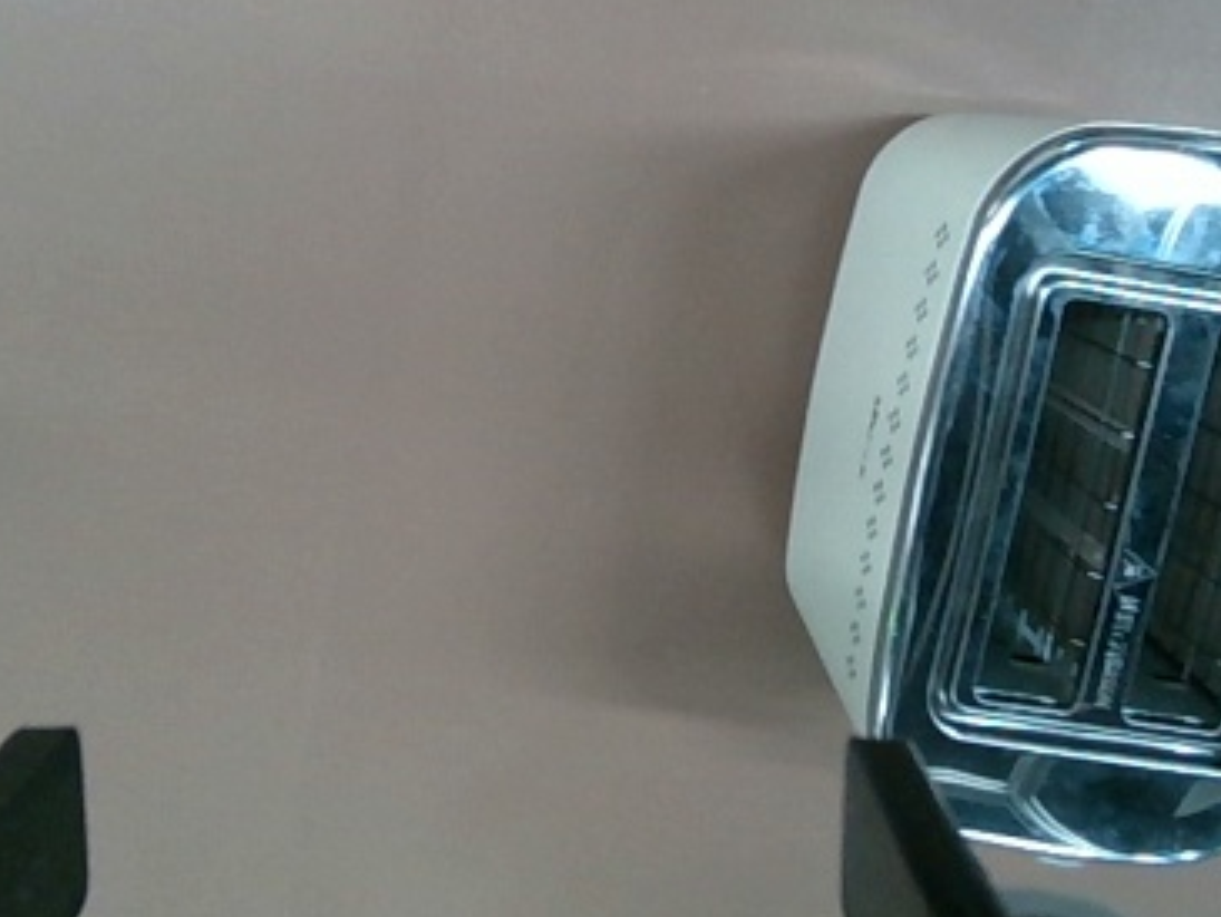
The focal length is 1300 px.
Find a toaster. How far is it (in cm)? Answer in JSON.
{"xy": [1122, 346], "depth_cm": 42.6}
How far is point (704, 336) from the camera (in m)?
0.590
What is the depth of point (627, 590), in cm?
60.9
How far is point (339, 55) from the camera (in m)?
0.568
